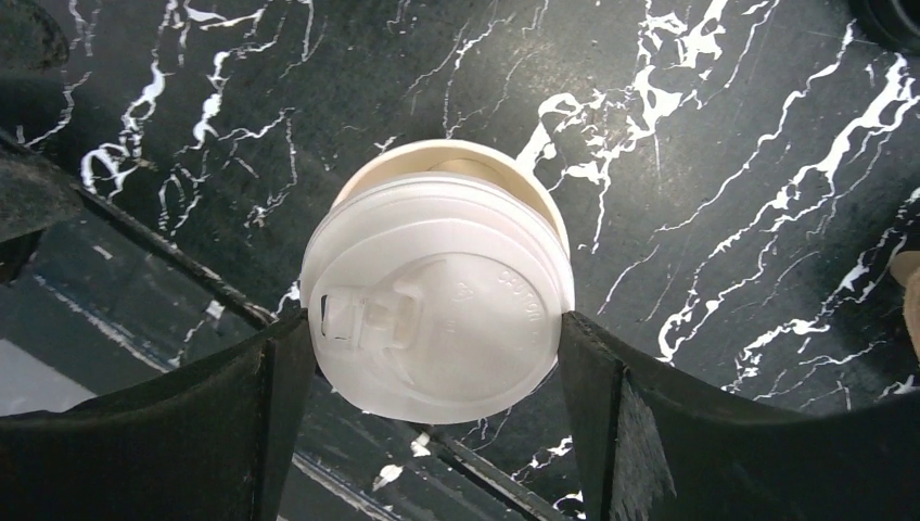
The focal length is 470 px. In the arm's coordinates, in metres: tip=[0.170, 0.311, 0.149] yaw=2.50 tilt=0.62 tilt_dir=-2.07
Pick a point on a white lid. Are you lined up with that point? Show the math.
White lid: at (438, 288)
Spot straight below the gripper: (436, 320)
Offset right in the picture ≈ 0.003 m
Offset up in the picture ≈ 0.013 m
Picture right, in the arm's axes = (cos(yaw), sin(yaw)) = (cos(2.50), sin(2.50)) = (-0.801, 0.598)
Picture up, in the arm's axes = (-sin(yaw), cos(yaw)) = (-0.598, -0.801)
Move = offset right × picture right + offset up × picture up = 0.003 × (-0.801, 0.598) + 0.013 × (-0.598, -0.801) = (-0.010, -0.009) m
Goal = tip + move = (0.170, 0.311) + (-0.010, -0.009) = (0.160, 0.302) m
Length of the move = √((-0.010)² + (-0.009)²) = 0.013 m
Lined up (within 0.02 m)? 0.013 < 0.02, so yes
